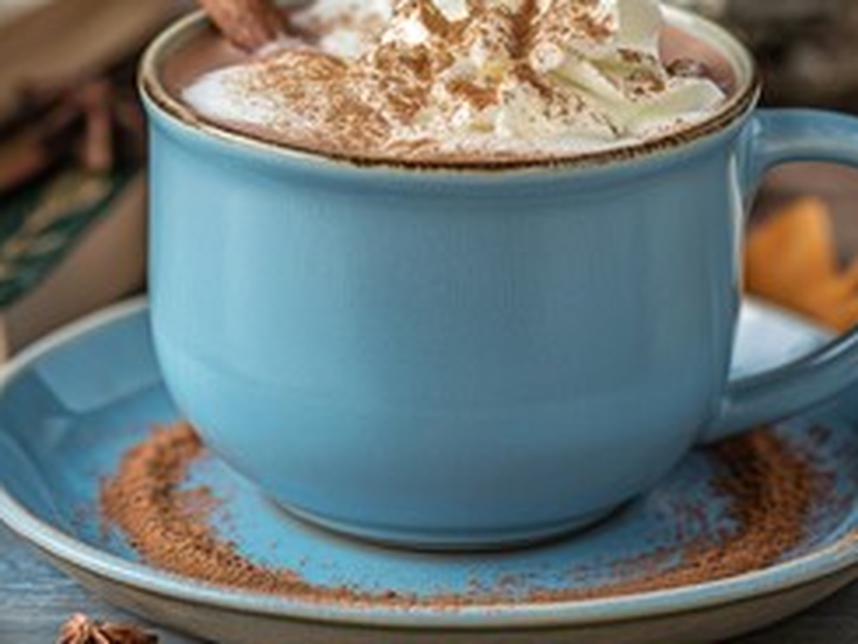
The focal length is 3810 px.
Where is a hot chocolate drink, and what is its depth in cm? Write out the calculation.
Location: (471, 71)
Endpoints: (183, 85), (716, 57)
Apparent size = √((716 − 183)² + (85 − 57)²) = 534 px
True size ≈ 7.9 cm
Distance = focal length × true size ÷ apparent size = 3810 × 7.9 ÷ 534 = 56.4 cm
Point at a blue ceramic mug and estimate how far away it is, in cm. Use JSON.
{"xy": [485, 306], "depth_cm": 55.6}
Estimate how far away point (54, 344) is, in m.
0.644
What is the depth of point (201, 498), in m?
0.607
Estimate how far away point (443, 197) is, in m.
0.549
